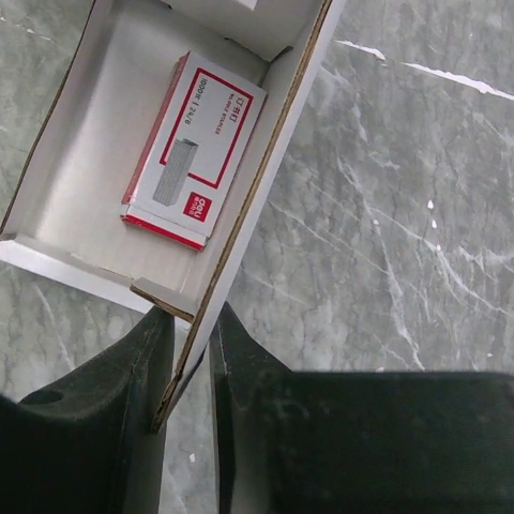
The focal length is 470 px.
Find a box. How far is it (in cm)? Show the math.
Pixel: (206, 120)
Endpoints: (159, 234), (225, 70)
Size in the image = sqrt((225 - 159)**2 + (234 - 70)**2) = 177 px
True size ~ 7.4 cm
Distance from the camera = focal length * true size / size in the image = 470 * 7.4 / 177 = 19.6 cm
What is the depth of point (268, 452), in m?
0.03
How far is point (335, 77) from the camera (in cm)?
22.8
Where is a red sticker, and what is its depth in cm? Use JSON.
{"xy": [196, 209], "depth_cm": 19.6}
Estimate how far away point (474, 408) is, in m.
0.03
